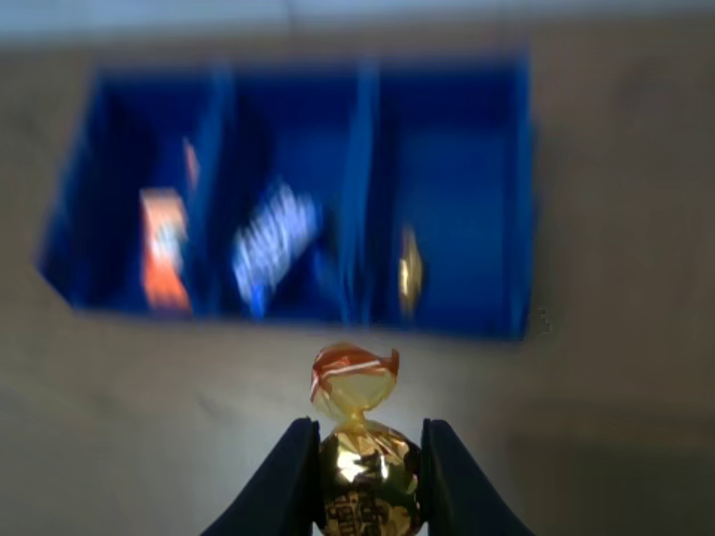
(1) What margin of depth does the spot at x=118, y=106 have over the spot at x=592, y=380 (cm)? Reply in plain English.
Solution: The depth of the spot at x=118, y=106 exceeds that of the spot at x=592, y=380 by 5.7 centimetres.
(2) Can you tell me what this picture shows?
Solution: A black gripper holds a shiny gold-wrapped item with a twisted end, in front of a blurry blue tray with compartments that have a few small items in them.
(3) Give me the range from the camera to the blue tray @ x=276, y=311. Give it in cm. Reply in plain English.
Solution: The blue tray @ x=276, y=311 is at a depth of 31.5 centimetres.
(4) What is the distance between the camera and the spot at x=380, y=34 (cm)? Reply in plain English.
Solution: Measured from the camera, the spot at x=380, y=34 is 41.6 centimetres away.
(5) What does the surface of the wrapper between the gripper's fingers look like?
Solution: It is shiny and metallic gold with dark printed markings.
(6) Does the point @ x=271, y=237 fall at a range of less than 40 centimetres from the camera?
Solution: Yes.
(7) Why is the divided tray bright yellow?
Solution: It isn't yellow; the tray is blue.
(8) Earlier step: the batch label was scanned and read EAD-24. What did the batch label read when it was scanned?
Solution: EAD-24
